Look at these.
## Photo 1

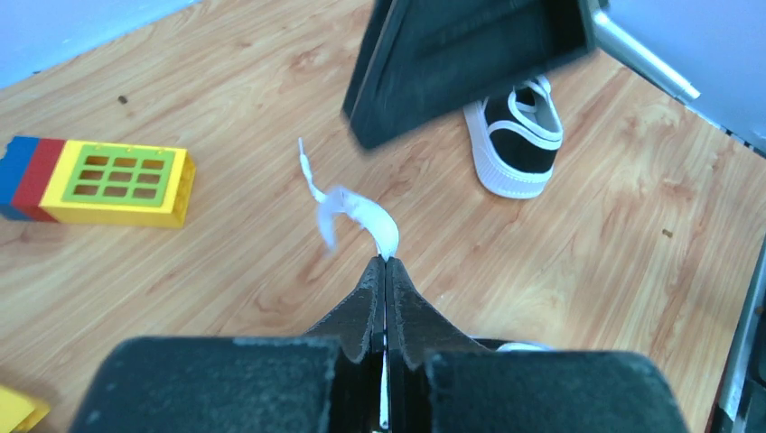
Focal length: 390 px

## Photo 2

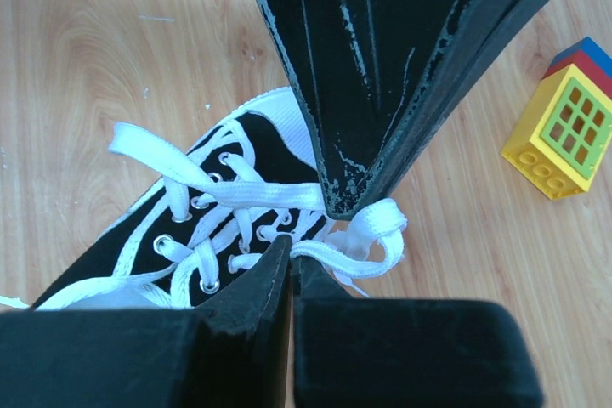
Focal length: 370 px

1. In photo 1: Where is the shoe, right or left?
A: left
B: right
B
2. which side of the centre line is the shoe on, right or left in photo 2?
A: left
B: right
A
